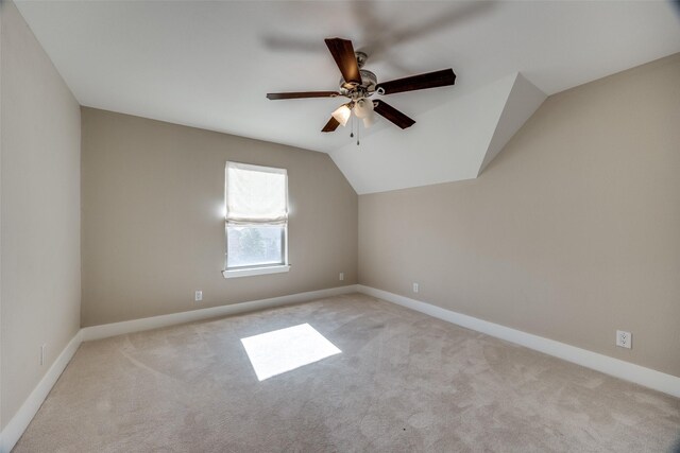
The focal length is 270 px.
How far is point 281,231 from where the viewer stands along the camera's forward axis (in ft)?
13.7

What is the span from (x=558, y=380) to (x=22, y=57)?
431 cm

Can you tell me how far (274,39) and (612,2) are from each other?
78.1 inches

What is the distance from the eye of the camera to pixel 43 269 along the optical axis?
1.92 m

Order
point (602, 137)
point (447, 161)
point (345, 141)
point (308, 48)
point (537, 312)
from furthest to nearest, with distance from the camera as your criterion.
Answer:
point (345, 141) > point (447, 161) > point (537, 312) > point (602, 137) > point (308, 48)

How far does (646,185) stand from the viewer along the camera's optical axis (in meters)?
2.07

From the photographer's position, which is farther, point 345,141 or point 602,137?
point 345,141

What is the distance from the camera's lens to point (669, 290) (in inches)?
77.8

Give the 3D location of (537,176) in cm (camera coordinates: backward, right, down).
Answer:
(-265, 191, -48)

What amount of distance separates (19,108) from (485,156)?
3.67 metres

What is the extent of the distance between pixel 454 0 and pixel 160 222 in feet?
11.4

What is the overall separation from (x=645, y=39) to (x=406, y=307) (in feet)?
11.2

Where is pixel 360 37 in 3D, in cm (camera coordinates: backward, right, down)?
(-182, 14, -126)

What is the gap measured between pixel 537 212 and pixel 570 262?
0.52m

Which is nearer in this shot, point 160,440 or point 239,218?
point 160,440

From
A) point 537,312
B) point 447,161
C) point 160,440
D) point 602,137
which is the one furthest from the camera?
point 447,161

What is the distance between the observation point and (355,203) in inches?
195

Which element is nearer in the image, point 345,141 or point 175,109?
point 175,109

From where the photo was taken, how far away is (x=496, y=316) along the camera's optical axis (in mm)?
2986

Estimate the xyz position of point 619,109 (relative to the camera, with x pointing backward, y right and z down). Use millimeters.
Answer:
(-2186, 2240, -935)

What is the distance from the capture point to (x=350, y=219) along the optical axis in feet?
16.0

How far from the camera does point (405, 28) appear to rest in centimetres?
173

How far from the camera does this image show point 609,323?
2242 mm
